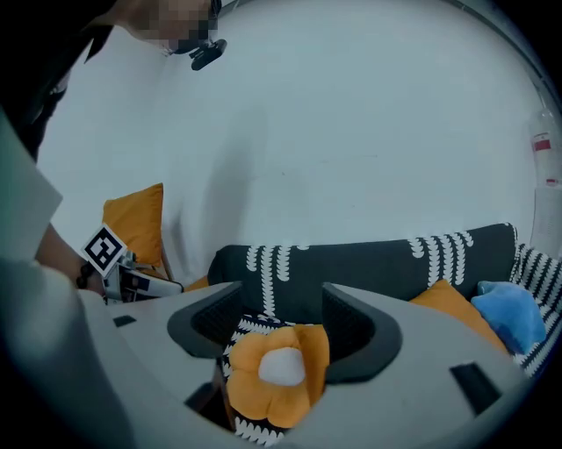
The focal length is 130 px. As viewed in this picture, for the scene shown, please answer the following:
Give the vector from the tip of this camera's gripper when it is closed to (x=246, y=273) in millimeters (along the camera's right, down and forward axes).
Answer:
(-131, 145, 378)

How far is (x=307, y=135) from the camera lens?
16.15 inches

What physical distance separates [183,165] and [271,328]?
35.91 inches

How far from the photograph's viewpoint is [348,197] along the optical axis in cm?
40.3

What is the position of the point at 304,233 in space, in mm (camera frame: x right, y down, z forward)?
(79, 42, 469)

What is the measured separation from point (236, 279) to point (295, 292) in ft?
0.783

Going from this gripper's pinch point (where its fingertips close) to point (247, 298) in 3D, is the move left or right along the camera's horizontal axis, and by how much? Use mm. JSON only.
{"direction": "left", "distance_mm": 130}

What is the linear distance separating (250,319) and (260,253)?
27.3 cm

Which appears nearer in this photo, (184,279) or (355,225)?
(355,225)

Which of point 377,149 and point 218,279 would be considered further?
point 218,279

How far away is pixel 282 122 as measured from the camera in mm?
427

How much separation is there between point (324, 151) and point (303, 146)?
7.5 cm

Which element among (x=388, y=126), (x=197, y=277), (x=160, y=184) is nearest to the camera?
(x=388, y=126)

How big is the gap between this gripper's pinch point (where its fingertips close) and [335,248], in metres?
0.355

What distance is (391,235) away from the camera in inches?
14.61

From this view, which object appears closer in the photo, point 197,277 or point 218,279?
point 218,279

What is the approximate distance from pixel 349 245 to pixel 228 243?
1.667 ft

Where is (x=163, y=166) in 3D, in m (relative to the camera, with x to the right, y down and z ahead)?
(-0.818, -0.386, 0.697)

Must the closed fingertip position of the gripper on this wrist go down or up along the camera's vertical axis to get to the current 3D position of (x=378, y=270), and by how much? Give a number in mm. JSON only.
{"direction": "down", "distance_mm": 95}

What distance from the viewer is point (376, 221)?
15.08 inches

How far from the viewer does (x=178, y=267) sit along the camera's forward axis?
0.797 m

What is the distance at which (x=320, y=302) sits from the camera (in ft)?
1.259

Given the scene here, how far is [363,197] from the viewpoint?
15.22 inches

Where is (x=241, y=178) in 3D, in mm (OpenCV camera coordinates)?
(-169, -179, 519)

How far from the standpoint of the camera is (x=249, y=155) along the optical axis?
49.0 cm

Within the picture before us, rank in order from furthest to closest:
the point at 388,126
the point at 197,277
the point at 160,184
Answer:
the point at 197,277 > the point at 160,184 > the point at 388,126

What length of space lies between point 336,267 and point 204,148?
775 millimetres
